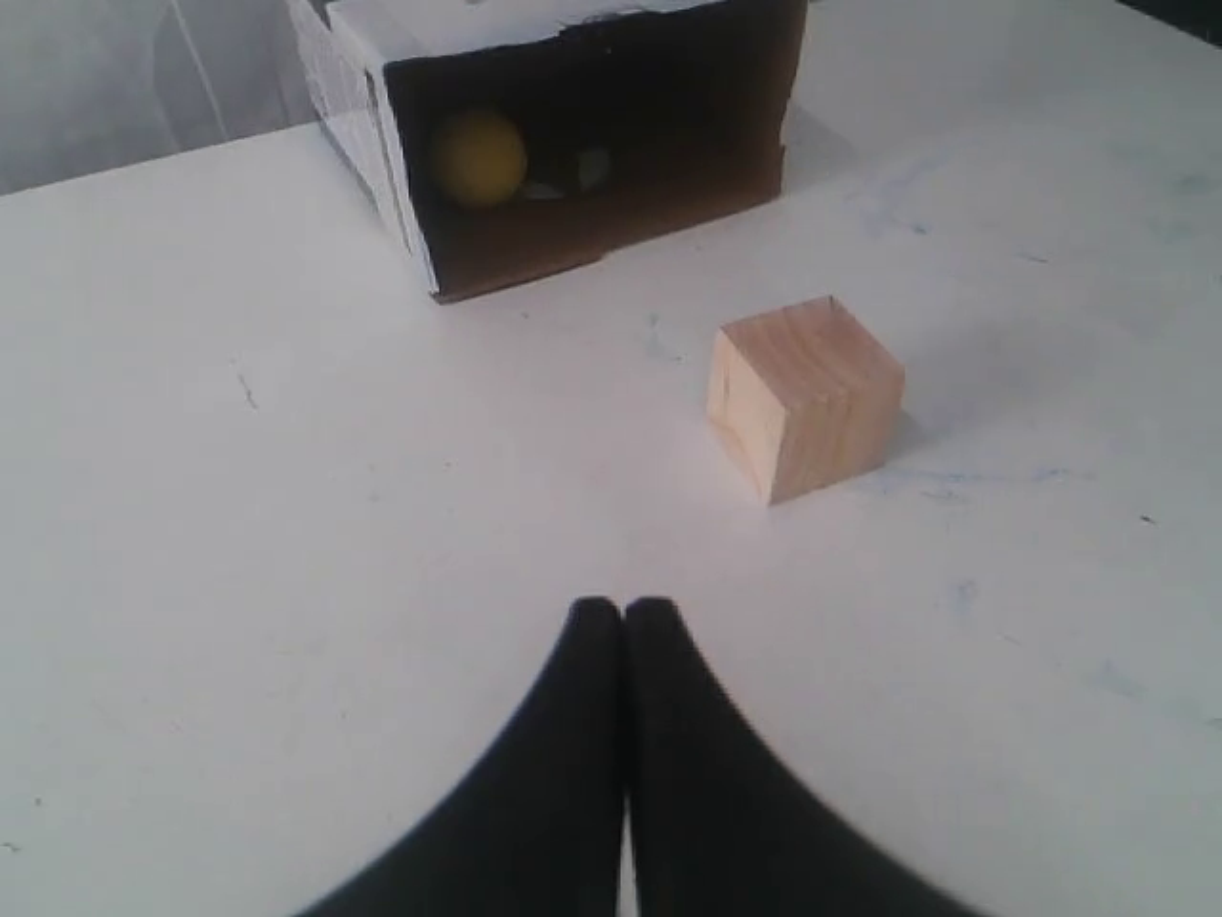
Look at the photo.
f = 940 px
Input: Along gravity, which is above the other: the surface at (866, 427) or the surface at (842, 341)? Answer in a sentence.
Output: The surface at (842, 341) is higher.
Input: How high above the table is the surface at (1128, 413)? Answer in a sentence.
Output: It's 0.0cm up.
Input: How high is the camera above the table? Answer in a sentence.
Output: The camera is at 32.5cm.
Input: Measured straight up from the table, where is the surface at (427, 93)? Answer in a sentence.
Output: It's 12.1cm up.
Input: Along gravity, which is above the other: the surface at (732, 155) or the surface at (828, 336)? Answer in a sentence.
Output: It's the surface at (828, 336).
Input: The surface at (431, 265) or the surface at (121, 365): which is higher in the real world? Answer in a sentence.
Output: It's the surface at (431, 265).
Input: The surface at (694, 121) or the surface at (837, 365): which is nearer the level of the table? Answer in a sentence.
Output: It's the surface at (694, 121).
